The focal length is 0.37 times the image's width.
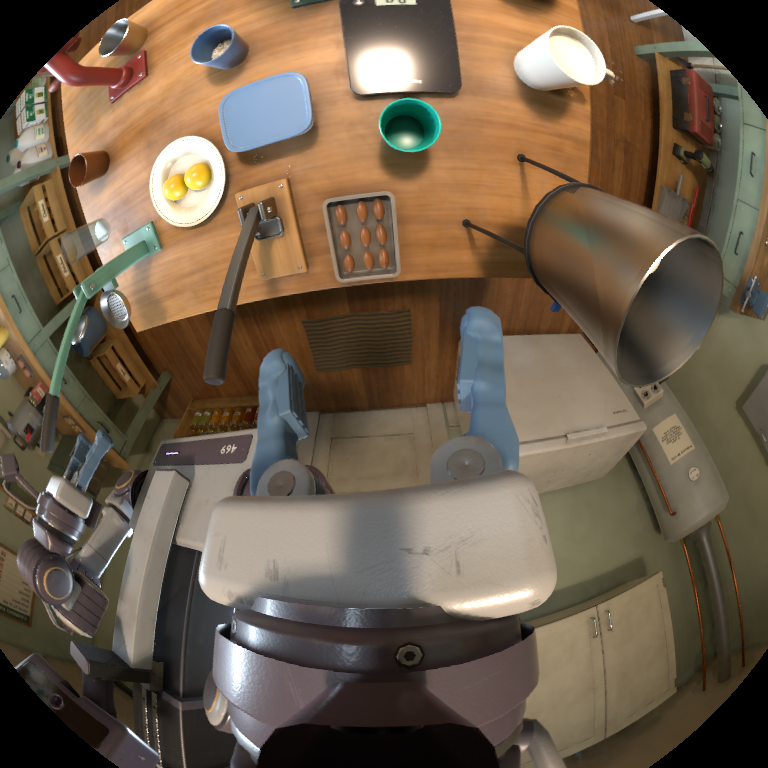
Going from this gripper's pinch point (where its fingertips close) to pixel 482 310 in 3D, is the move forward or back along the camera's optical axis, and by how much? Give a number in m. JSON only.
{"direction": "back", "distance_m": 0.021}

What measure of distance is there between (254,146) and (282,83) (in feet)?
0.357

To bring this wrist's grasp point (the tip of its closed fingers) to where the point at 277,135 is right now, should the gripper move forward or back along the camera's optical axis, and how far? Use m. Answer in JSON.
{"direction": "forward", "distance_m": 0.149}

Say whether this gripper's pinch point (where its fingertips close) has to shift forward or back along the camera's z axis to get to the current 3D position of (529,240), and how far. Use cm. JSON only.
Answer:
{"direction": "forward", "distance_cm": 14.4}

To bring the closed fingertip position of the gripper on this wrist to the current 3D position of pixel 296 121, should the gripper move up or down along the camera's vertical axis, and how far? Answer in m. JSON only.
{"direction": "up", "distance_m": 0.353}

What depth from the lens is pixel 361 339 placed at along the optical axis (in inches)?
64.70

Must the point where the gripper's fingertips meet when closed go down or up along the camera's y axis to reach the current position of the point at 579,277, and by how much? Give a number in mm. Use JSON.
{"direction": "up", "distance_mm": 76}

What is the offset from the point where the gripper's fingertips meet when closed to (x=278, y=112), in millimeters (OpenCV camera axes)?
(-146, -368, 122)

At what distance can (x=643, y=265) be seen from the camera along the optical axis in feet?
0.396

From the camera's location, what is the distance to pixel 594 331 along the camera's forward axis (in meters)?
0.193

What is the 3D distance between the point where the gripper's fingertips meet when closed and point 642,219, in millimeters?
235

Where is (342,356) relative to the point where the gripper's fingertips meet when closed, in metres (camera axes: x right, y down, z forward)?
(-0.255, -0.155, 1.610)

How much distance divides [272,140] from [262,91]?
8.9 cm

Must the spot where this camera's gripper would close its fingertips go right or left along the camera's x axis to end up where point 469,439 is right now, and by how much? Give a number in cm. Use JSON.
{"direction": "right", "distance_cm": 2.5}

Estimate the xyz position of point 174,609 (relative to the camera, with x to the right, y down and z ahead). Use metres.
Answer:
(-0.301, 0.324, 0.228)

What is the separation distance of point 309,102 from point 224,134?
0.449 feet

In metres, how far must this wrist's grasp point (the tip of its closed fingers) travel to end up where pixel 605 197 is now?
0.277

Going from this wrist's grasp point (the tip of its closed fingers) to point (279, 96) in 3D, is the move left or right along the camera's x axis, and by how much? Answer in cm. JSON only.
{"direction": "left", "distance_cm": 14.3}

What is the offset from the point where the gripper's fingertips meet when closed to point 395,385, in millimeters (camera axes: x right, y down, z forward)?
(82, 27, 1803)

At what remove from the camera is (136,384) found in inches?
61.64
